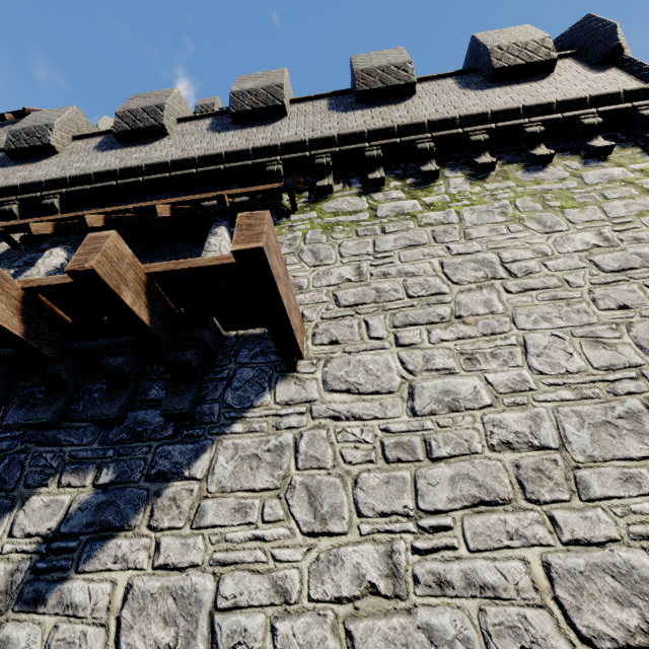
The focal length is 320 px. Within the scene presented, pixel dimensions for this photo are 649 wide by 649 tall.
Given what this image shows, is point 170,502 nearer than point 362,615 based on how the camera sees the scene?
No

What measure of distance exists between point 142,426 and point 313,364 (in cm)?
214

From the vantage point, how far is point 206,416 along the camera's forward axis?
379 cm

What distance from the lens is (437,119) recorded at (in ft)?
21.2

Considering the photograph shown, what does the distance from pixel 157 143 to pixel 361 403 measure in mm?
8069

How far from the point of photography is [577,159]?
19.3ft

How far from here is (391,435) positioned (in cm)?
336

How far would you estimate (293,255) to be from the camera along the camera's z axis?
17.5 ft

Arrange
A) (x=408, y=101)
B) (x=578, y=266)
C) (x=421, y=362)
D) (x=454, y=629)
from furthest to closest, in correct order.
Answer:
(x=408, y=101) → (x=578, y=266) → (x=421, y=362) → (x=454, y=629)

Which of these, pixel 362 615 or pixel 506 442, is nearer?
pixel 362 615

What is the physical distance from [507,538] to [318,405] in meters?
2.06

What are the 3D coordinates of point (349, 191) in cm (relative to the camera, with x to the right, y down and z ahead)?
(48, -258, 628)

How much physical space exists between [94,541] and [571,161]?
8.81m

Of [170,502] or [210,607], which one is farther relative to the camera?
[170,502]

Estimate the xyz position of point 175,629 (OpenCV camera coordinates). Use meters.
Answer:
(-1.22, 2.49, 2.66)

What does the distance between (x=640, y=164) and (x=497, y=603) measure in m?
7.03

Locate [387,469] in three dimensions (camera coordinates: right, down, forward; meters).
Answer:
(0.62, 1.41, 3.17)

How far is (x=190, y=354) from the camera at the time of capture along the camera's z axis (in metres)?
3.86

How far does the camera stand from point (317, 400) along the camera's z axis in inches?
146

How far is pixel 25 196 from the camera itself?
7203mm

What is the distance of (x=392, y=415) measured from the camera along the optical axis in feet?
11.4

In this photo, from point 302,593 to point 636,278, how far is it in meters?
5.22

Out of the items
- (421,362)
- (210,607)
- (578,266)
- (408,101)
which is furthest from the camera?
(408,101)
